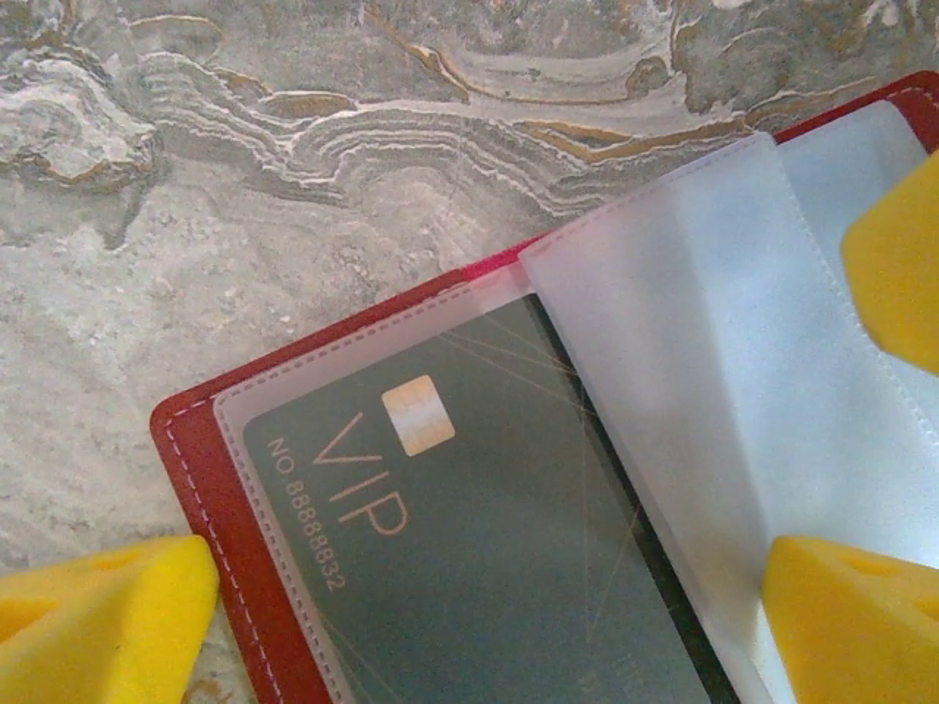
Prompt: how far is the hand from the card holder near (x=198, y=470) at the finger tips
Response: approx 0.050 metres

